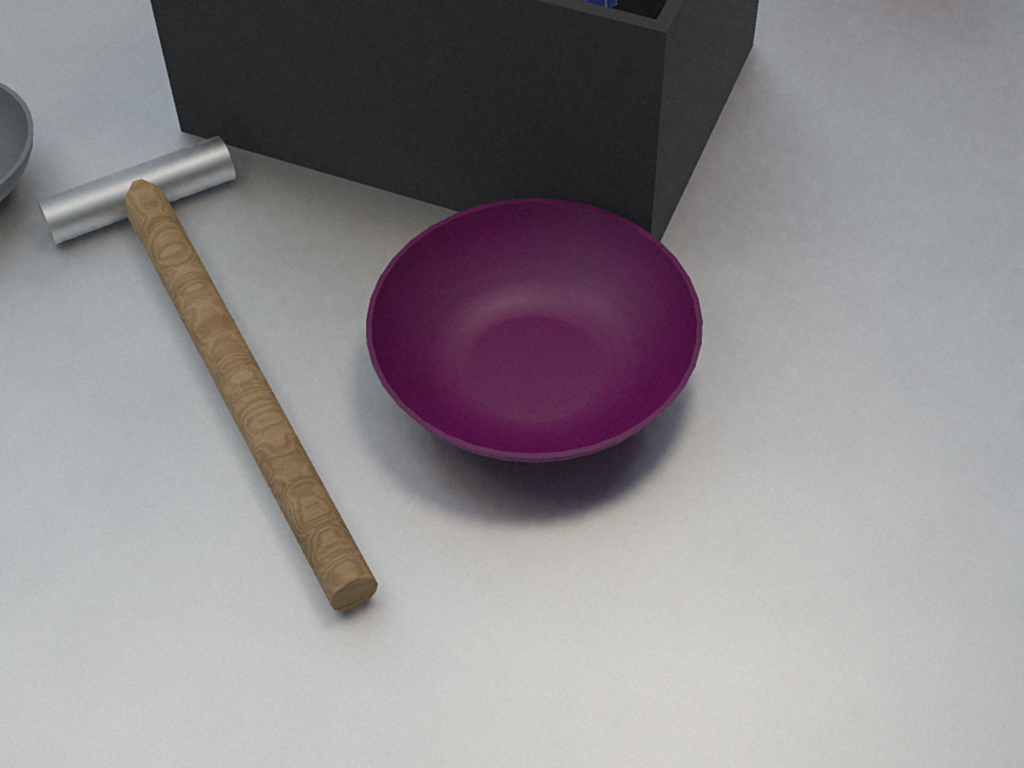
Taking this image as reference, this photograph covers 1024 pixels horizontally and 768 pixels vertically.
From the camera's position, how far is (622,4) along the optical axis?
1.06 metres

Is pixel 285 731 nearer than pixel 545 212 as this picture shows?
Yes

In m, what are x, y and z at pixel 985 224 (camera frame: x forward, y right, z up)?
(0.956, 0.272, 0.091)

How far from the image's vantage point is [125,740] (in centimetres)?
76.8

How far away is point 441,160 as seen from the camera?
3.083 ft

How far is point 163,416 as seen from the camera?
88.1 cm

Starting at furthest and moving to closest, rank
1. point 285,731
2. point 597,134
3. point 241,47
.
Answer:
point 241,47 → point 597,134 → point 285,731

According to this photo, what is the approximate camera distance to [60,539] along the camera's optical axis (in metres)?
0.83

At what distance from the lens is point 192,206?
0.97m

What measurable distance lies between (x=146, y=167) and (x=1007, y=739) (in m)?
0.56

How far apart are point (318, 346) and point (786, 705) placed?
31.8 centimetres

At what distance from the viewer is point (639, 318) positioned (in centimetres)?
89.8

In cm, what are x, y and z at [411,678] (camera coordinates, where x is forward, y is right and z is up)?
(78.5, -4.7, -13.9)

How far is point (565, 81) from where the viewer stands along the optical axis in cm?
85.6

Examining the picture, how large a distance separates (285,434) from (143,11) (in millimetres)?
378

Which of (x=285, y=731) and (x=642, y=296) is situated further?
(x=642, y=296)

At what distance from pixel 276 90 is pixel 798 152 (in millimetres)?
309
